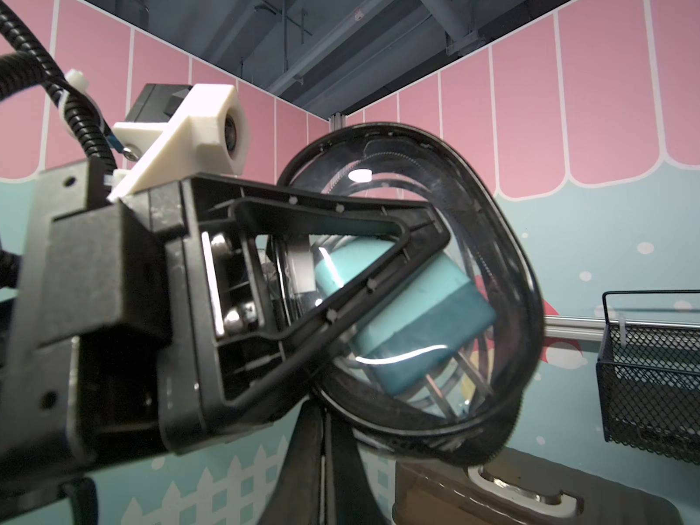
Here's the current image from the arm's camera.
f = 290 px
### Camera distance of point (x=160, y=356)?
6.2 centimetres

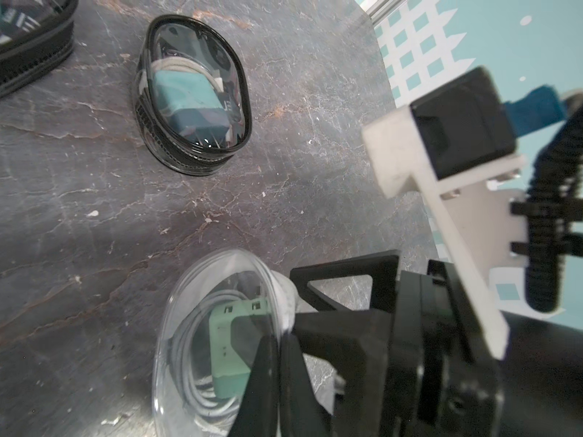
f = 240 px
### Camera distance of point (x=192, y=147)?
15.4 centimetres

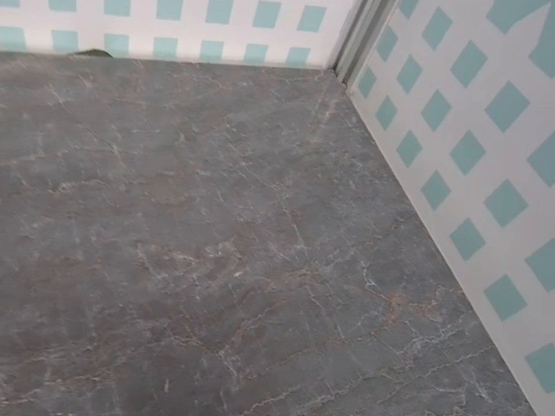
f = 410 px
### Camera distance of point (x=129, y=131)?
37.7 centimetres

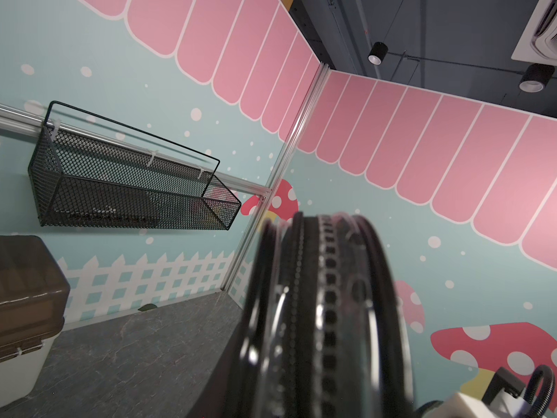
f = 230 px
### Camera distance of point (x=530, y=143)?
55.9 centimetres

